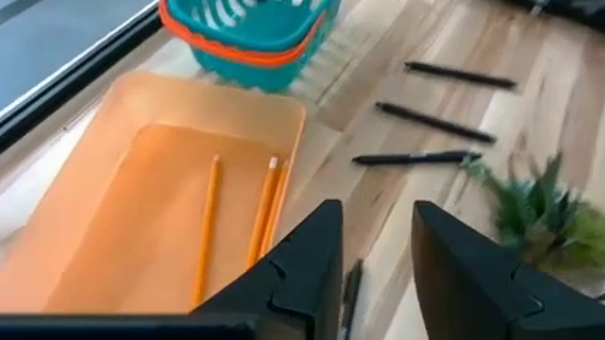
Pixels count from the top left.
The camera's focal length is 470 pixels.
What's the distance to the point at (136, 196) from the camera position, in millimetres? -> 463
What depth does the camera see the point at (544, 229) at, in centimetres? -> 34.7
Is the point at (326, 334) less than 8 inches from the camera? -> yes
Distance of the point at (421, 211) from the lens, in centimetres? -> 10.0
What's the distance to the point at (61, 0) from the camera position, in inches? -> 77.3
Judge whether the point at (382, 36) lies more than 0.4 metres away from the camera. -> yes
